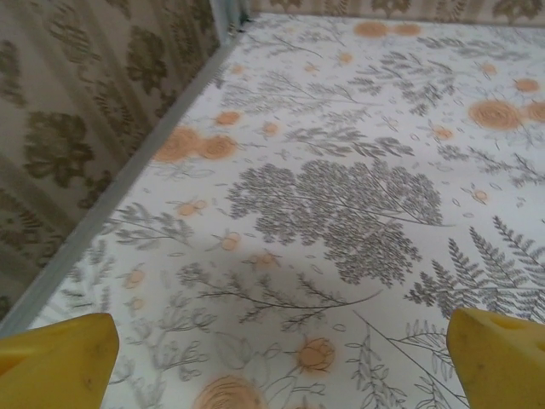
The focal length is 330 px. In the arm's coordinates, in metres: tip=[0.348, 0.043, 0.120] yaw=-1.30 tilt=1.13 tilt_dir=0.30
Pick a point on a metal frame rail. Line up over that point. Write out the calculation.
Metal frame rail: pixel (128, 179)
Going straight down, the gripper lands at: (296, 392)
Gap right in the image ~ -0.136 m
Gap up in the image ~ 0.162 m
Image right, in the arm's axes = (cos(yaw), sin(yaw)) = (cos(-1.30), sin(-1.30)) = (0.267, -0.964)
Image up, in the arm's axes = (-sin(yaw), cos(yaw)) = (0.964, 0.267)
Move = gap right * image right + gap up * image up = -0.136 * (0.267, -0.964) + 0.162 * (0.964, 0.267) = (0.120, 0.174) m
Target = tip + move = (0.348, 0.043) + (0.120, 0.174) = (0.468, 0.217) m
Length of the move = sqrt(0.120**2 + 0.174**2) = 0.211 m
Lined up to begin with (within 0.02 m)? 0.211 >= 0.02, so no
